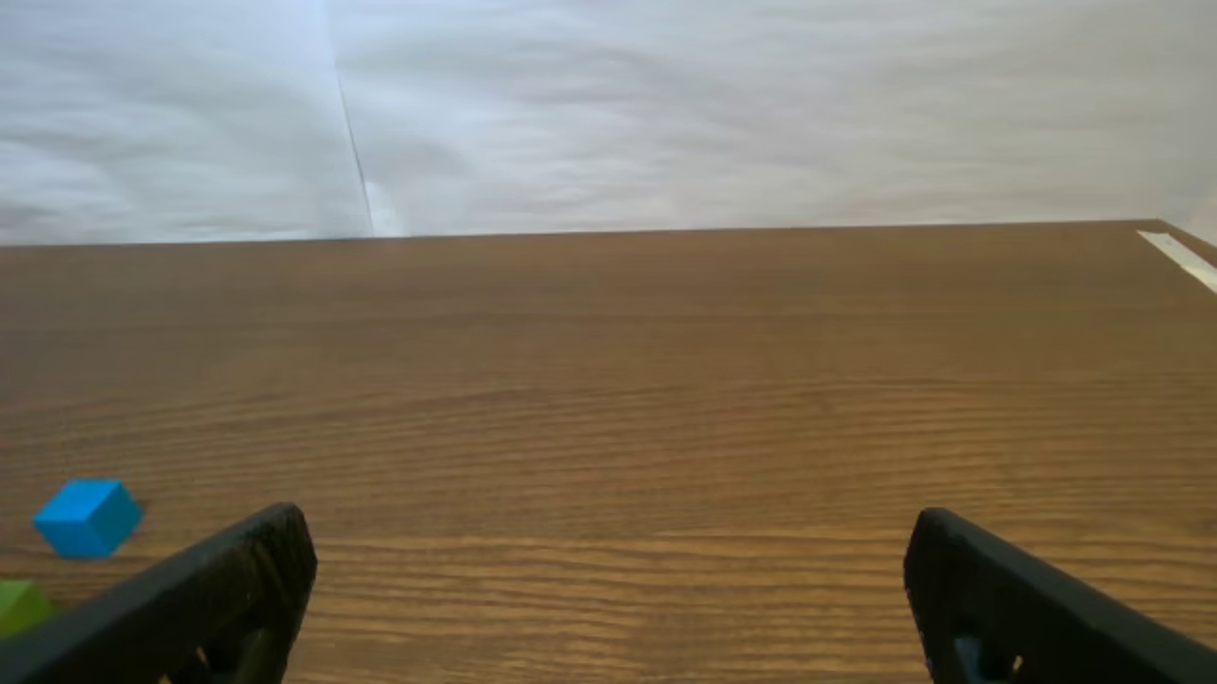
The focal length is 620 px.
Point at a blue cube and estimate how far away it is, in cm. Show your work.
Location: (86, 513)
Opposite edges: (63, 488), (116, 549)
Span in the image = √((116 − 63)² + (549 − 488)²) = 81 px
Actual span ≈ 4.0 cm
Depth = focal length × actual span / span in the image = 620 × 4.0 / 81 = 30.6 cm
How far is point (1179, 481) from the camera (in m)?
0.333
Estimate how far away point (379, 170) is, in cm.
59.5
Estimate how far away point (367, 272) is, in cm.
56.3
